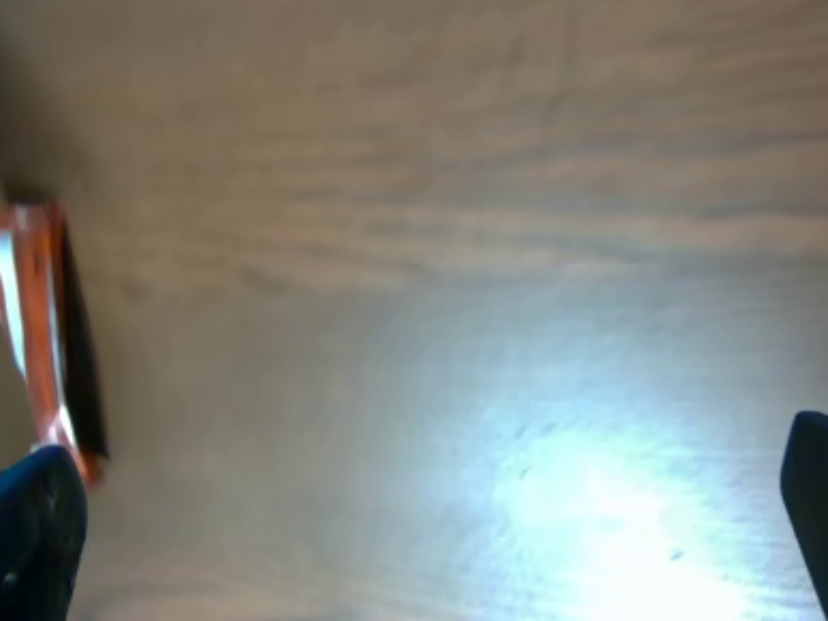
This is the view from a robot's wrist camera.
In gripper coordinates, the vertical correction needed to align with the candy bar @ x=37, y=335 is 14 centimeters down.
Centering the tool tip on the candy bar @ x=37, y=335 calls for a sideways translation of 21 centimeters to the left.
